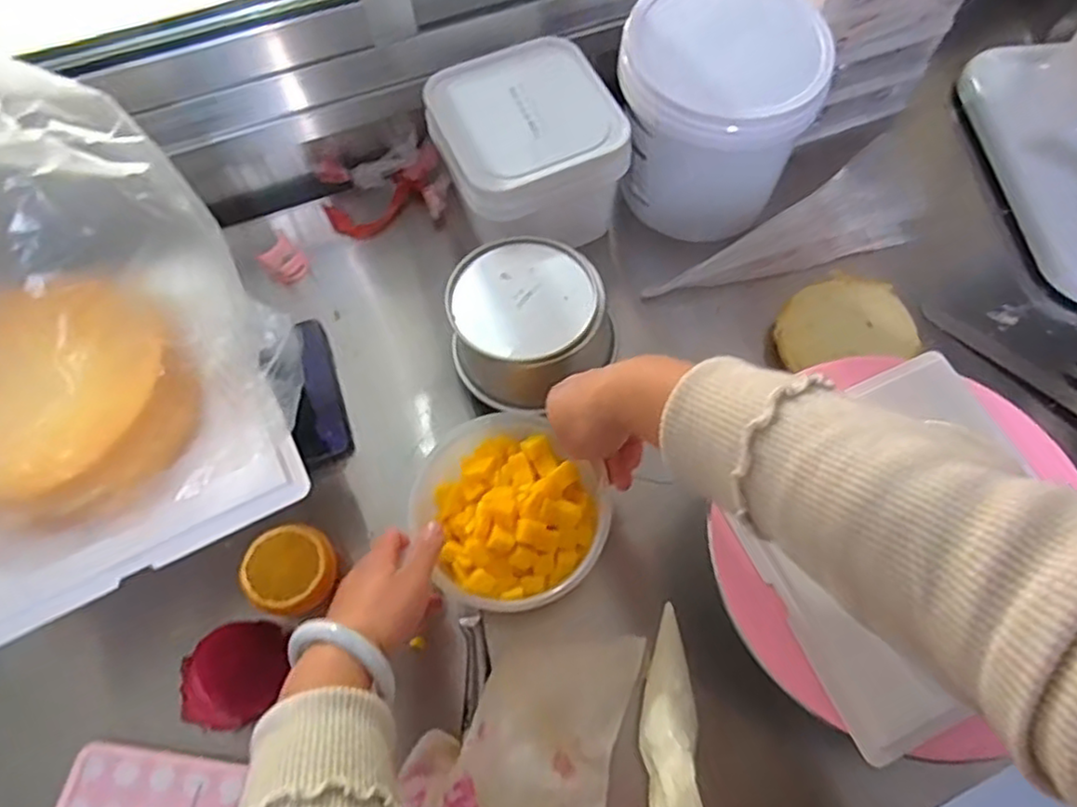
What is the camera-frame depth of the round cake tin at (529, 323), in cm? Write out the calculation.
Opposite edges: (529, 236), (529, 411)
True size across the line of sight ≈ 16.4 cm
Size in the image = 411 - 236 = 175 px
Focal length ≈ 690 px
Depth = focal length * true size / size in the image = 690 * 16.4 / 175 = 64.7 cm
